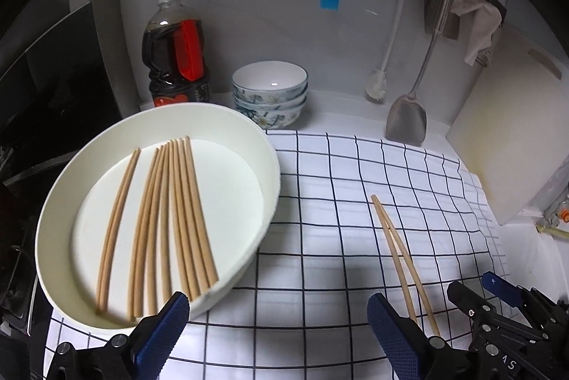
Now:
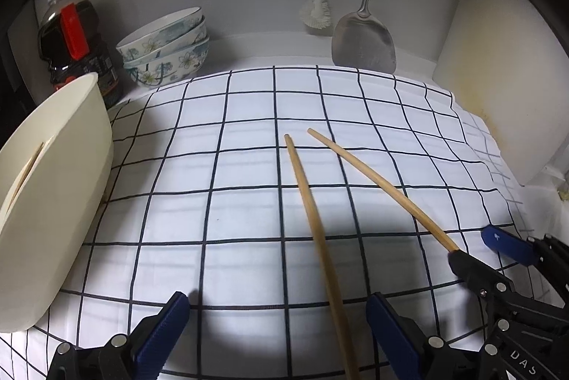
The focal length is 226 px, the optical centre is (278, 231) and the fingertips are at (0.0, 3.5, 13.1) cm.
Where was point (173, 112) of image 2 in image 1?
[292, 161]
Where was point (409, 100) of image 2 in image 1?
[432, 169]
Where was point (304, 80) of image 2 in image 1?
[374, 152]
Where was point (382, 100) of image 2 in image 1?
[417, 169]
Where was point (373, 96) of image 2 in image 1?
[412, 166]
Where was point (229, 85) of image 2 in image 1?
[329, 147]
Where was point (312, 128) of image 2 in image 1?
[381, 190]
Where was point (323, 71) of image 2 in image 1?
[385, 146]
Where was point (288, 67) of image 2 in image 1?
[364, 139]
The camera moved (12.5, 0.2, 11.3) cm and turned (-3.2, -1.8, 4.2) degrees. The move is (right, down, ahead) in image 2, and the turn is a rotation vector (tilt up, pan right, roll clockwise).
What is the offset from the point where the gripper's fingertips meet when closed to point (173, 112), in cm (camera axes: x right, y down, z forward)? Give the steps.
In image 1: (292, 161)
Lens distortion: too large to triangulate
Depth by eye ≈ 18.6 cm
Right of the camera ≈ -10.6 cm
Down from the camera ≈ -11.8 cm
Offset = (right, down, depth) − fingertips = (-10.6, -11.8, 18.6) − (0.0, 3.5, 13.1) = (-10.6, -15.3, 5.5) cm
Would closing now pinch that exact spot? no
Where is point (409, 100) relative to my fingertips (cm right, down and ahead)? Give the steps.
In image 1: (432, 169)
Lens distortion: too large to triangulate
Depth by eye ≈ 19.8 cm
Right of the camera ≈ 15.2 cm
Down from the camera ≈ -15.2 cm
Offset = (right, down, depth) − fingertips = (15.2, -15.2, 19.8) − (0.0, 3.5, 13.1) = (15.2, -18.7, 6.7) cm
Would closing now pinch that exact spot? no
